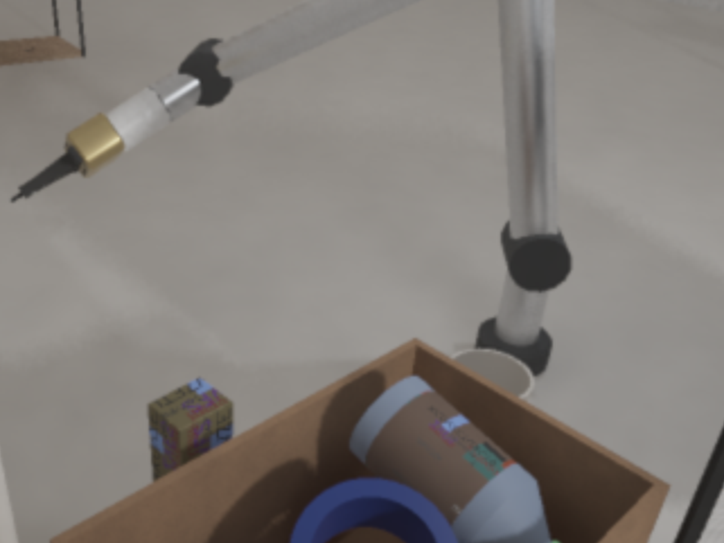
[request] So how much further back is the surface at x=303, y=88 than the surface at x=125, y=212, then, in cm? Reply in plain English.
[reply] by 62.3cm
[request] Tell me how far into the scene the surface at x=210, y=537 sits, measured from the camera. Use cm. Reply in plain English.
[reply] Roughly 48.2cm.
[request] Where along the depth axis is the bottle at x=461, y=481, counting from the camera, in cm? Reply in plain English.
[reply] Looks like 46.1cm.
[request] Which is at a greater distance from the camera, the surface at x=53, y=224 or the surface at x=5, y=442? Reply in plain English.
[reply] The surface at x=53, y=224, I'd say.
[request] Note to self: check how much farther the surface at x=86, y=30 is from the camera than the surface at x=352, y=14. Use cm. Reply in plain English.
[reply] 134.7cm.
[request] Checking: how far is the bottle at x=461, y=481 from the surface at x=5, y=442, in cm? Reply in plain English.
[reply] Just about 44.5cm.
